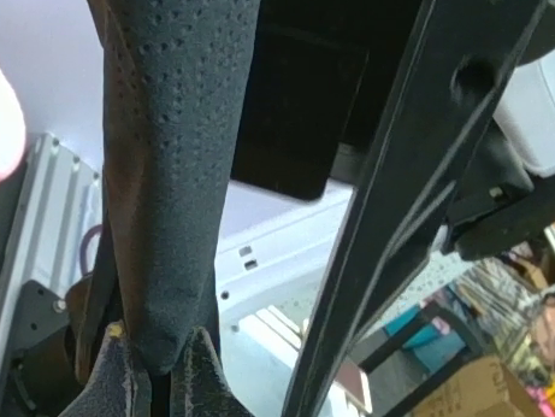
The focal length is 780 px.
Q: Check whether the distance from the camera to the spot at (12, 233) exceeds 1200 mm. Return a boolean.
A: false
Q: Check whether the distance from the camera to the spot at (515, 4) exceeds 300 mm. Return a boolean.
A: false
Q: Check whether the distance from the camera to the spot at (347, 119) exceeds 420 mm. Return a boolean.
A: false
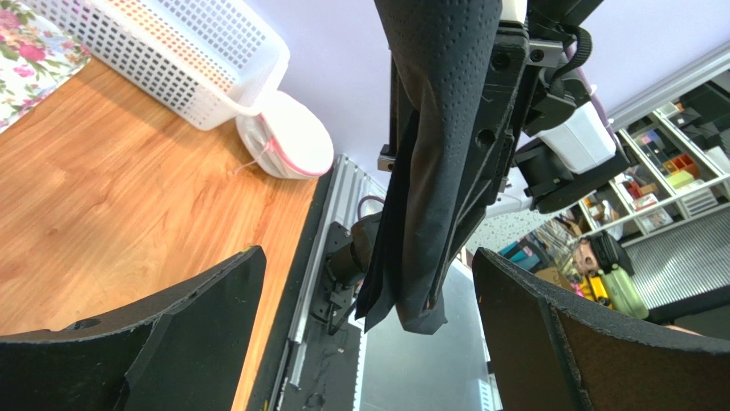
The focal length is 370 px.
Q: Check whether the distance from the camera to the spot at (55, 319) exceeds 630 mm. Return a boolean.
A: false
Q: Check whether the distance from the camera to the spot at (97, 212) exceeds 1000 mm. Return a boolean.
A: false
Q: Check whether the distance from the camera to the spot at (377, 343) exceeds 500 mm. Return a boolean.
A: true
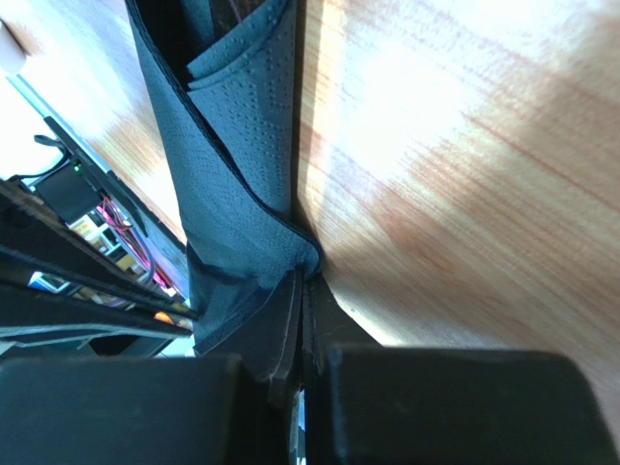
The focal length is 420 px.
Q: Check whether the distance from the camera to the spot at (268, 222) exceeds 81 mm. Return a boolean.
A: true
Q: Check whether the distance from the camera to the spot at (99, 100) exceeds 600 mm. Return a boolean.
A: false
Q: Check whether the distance from the camera to the spot at (212, 255) exceeds 86 mm. Return a boolean.
A: true
